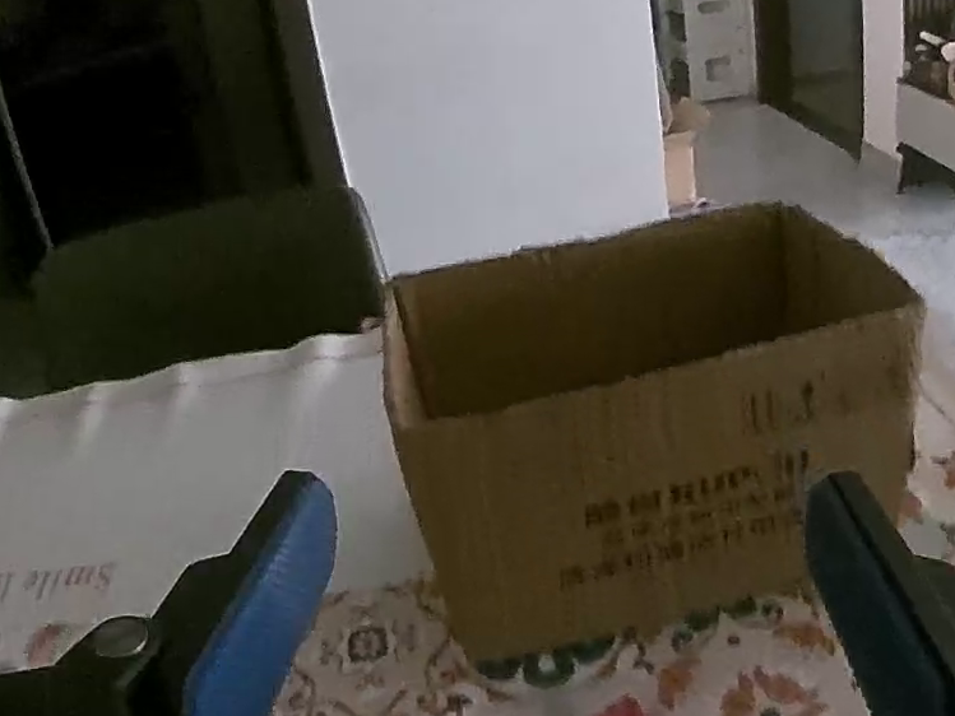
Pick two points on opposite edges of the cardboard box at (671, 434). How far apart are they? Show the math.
Physical span ≈ 20.3 cm
Opposite edges: (628, 232), (709, 609)
Span in the image = sqrt((709 - 628)^2 + (609 - 232)^2) = 386 px
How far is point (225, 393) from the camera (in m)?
0.600
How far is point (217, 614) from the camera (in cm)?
7.8
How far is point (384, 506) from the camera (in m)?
0.468
